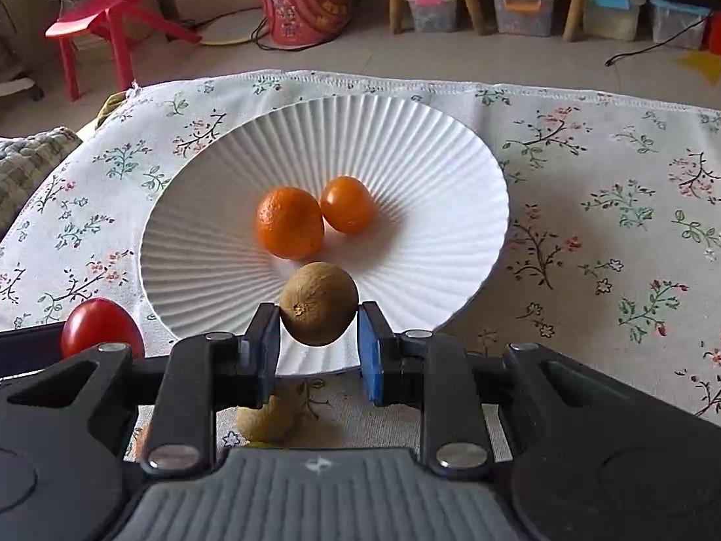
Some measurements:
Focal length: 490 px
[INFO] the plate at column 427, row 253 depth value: 24.9 centimetres
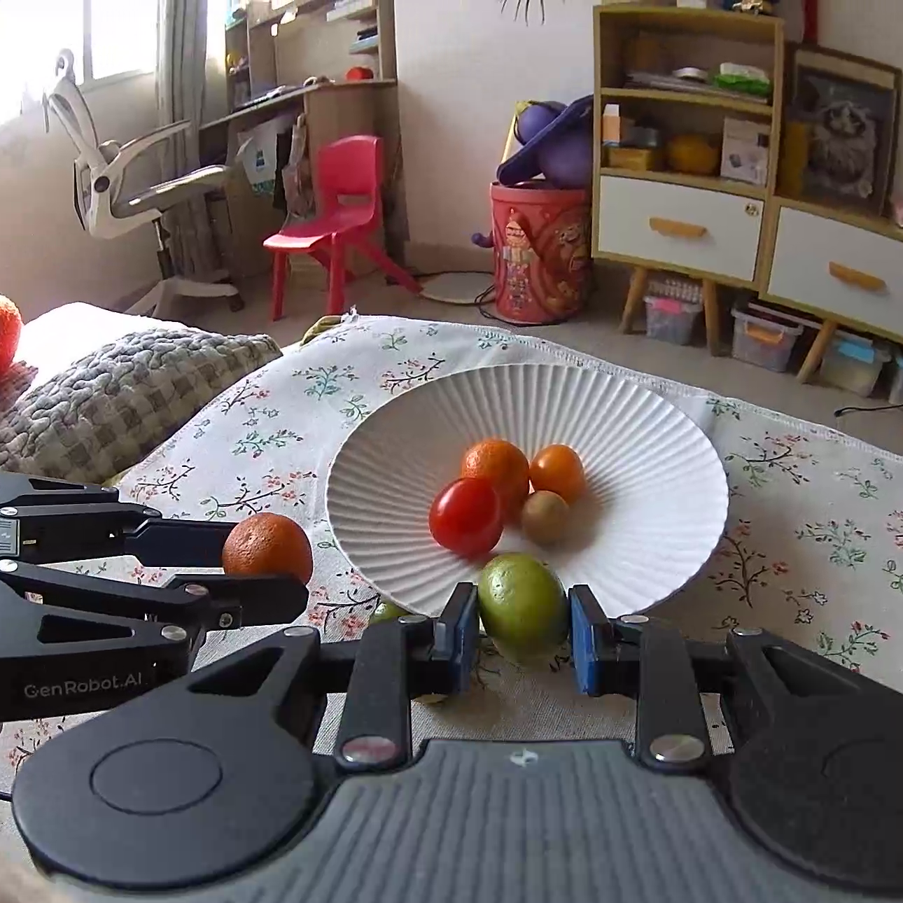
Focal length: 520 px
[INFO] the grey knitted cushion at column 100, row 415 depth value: 33.2 centimetres
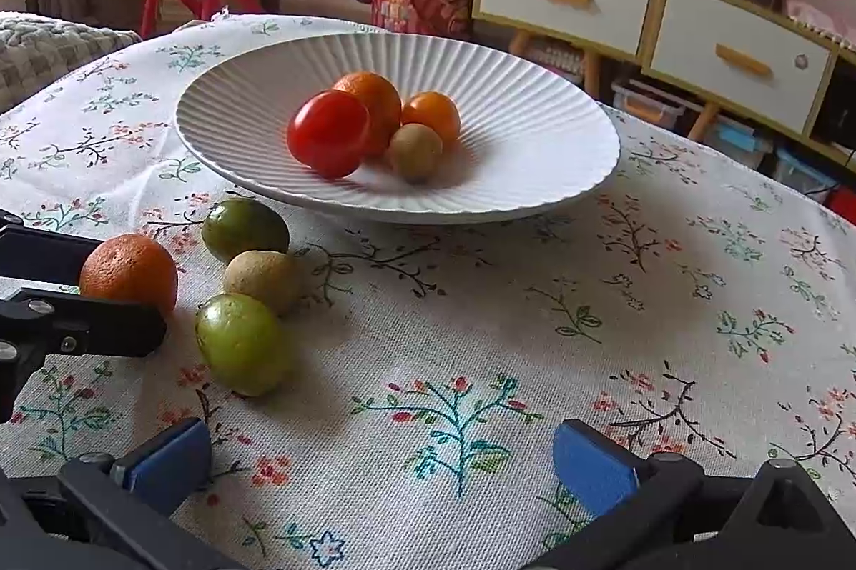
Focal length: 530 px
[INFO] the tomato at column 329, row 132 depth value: 20.7 centimetres
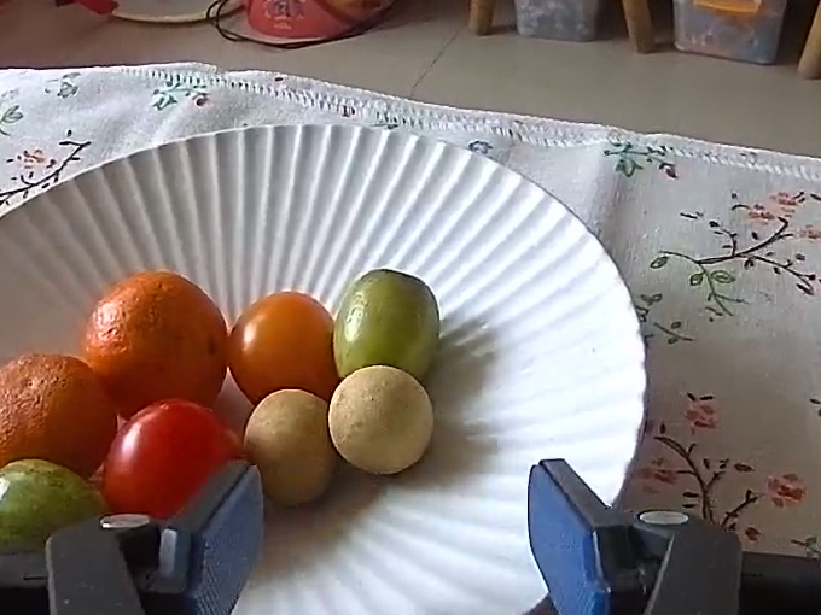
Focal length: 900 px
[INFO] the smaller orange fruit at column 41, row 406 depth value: 19.8 centimetres
